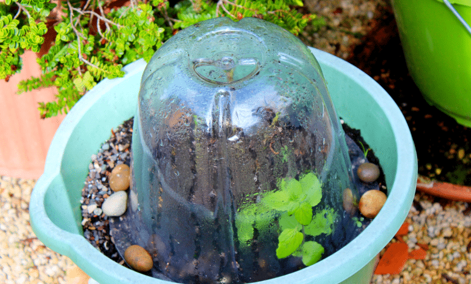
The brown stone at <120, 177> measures 2.3 cm across.
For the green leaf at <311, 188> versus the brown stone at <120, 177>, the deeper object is the brown stone.
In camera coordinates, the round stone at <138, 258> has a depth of 65.2 cm.
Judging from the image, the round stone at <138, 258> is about 3.3 cm long.
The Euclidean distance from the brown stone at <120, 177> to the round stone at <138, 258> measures 10.6 cm.
